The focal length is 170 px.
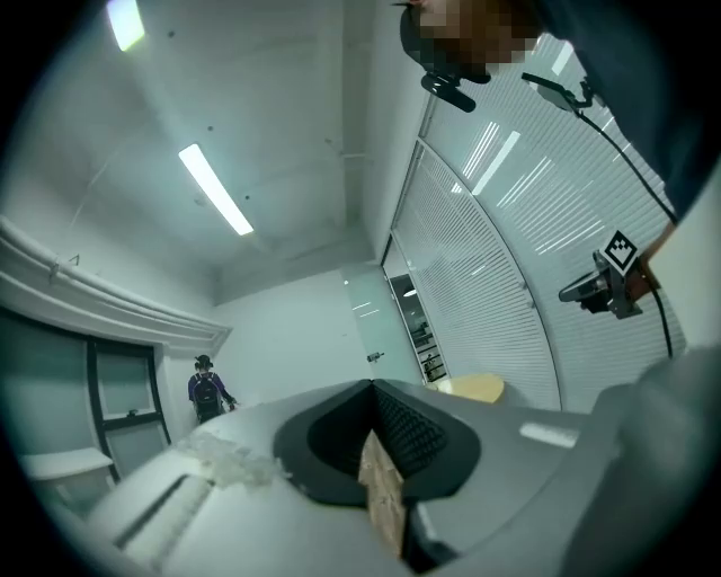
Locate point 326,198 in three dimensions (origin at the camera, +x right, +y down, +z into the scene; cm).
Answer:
(-56.8, -143.4, 243.7)

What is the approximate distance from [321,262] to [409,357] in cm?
209.4

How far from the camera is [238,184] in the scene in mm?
1629

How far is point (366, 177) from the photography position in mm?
2066

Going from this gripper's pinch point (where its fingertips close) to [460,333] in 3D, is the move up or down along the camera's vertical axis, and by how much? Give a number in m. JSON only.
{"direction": "down", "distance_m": 0.298}

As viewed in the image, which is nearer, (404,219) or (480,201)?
(480,201)

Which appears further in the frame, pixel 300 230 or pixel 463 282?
pixel 300 230

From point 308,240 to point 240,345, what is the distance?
215.5cm

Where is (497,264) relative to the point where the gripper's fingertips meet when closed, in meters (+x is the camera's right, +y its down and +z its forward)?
(0.734, -0.199, 0.680)

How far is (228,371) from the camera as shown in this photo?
2.172 metres

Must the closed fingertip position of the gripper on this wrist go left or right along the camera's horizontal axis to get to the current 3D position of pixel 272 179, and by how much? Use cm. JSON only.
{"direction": "left", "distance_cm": 116.0}

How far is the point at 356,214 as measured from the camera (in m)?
2.938

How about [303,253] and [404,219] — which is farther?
[303,253]

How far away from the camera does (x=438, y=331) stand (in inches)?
62.33

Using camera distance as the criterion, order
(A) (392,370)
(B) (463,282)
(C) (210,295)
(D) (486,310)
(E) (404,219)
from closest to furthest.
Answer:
1. (D) (486,310)
2. (B) (463,282)
3. (E) (404,219)
4. (A) (392,370)
5. (C) (210,295)

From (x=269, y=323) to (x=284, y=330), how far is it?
0.906 feet

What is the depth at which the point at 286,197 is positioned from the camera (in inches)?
84.37

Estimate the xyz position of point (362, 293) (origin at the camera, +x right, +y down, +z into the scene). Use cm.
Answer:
(-0.5, 4.0, 226.3)

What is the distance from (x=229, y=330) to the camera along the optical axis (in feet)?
7.800

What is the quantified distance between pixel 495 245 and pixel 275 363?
287.8 centimetres

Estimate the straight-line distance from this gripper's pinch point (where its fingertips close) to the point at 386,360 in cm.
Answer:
210.6

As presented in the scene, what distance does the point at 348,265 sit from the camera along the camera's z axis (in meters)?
2.339

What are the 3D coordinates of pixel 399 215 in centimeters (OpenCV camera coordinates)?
(39.2, -79.8, 170.4)

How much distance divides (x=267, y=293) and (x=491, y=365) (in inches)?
119.71

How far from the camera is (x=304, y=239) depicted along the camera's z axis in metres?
3.006

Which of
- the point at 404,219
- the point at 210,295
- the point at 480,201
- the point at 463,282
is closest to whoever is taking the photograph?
the point at 480,201

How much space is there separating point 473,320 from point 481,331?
0.324 feet
